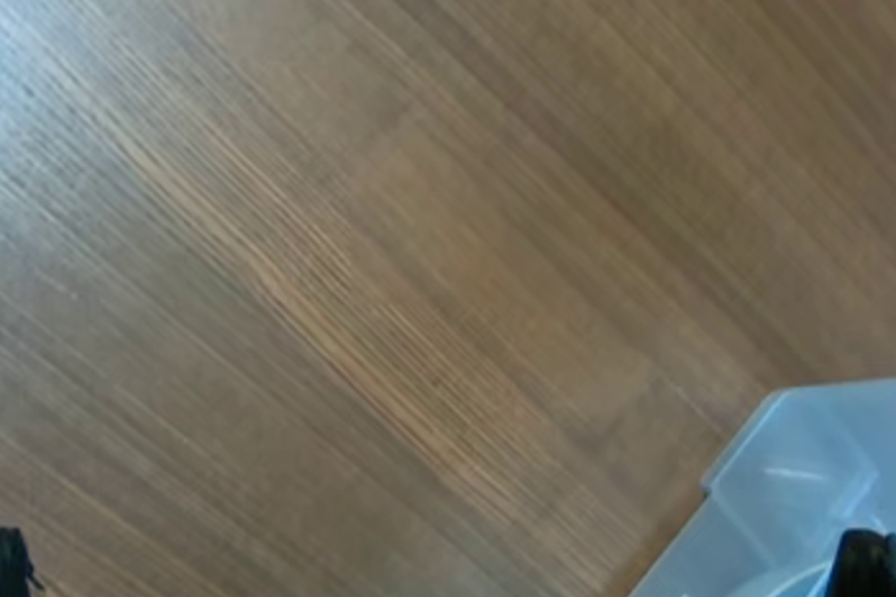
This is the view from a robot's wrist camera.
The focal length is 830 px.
**Question:** you're the gripper. is the container seen at x=851, y=467 less than 400 mm from your fingertips?
**Answer:** Yep.

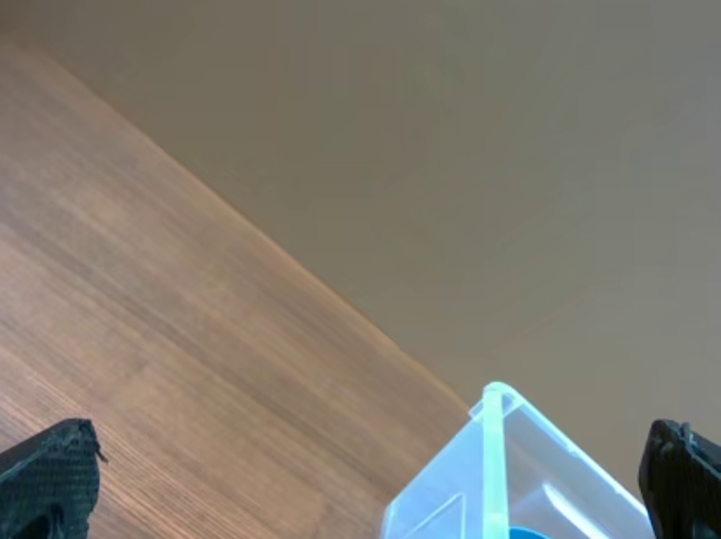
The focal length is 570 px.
**Question:** you're the gripper. is the container seen at x=559, y=498 less than 800 mm from your fingertips?
**Answer:** Yep.

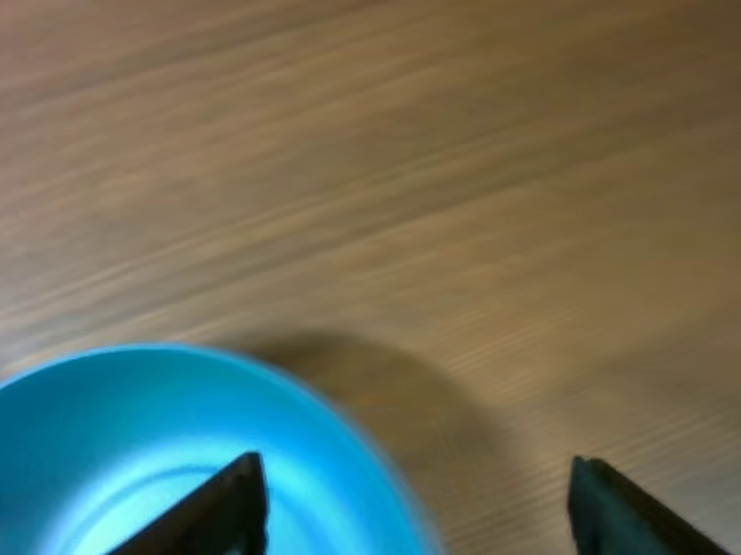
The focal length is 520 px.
**Question:** you're the gripper. is the blue plate seen at x=68, y=456 less than 360 mm from your fingertips?
**Answer:** Yep.

